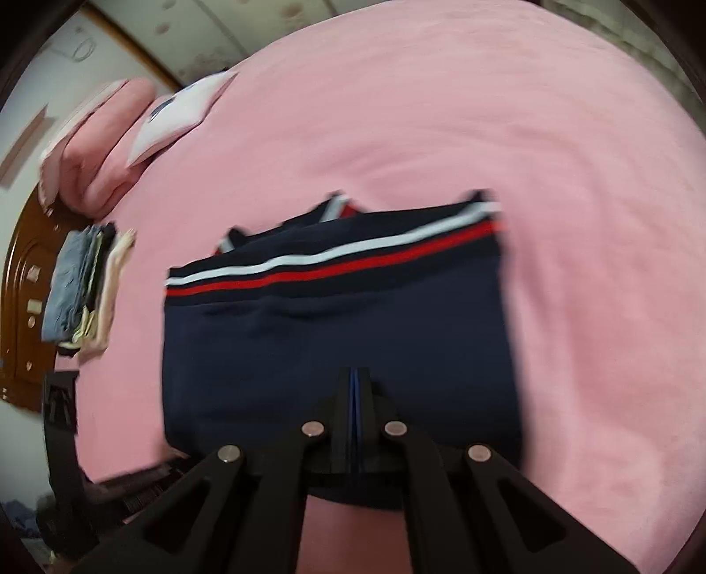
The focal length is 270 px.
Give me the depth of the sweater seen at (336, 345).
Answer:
approx. 16.2 cm
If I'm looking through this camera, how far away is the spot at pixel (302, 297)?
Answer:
approx. 17.6 cm
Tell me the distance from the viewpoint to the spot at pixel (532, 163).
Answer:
approx. 16.1 cm
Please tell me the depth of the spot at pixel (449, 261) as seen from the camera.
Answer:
approx. 15.2 cm
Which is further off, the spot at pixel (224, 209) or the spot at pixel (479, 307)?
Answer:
the spot at pixel (224, 209)
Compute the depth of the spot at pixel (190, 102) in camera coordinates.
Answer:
approx. 57.2 cm
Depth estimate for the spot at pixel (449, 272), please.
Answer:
approx. 15.1 cm
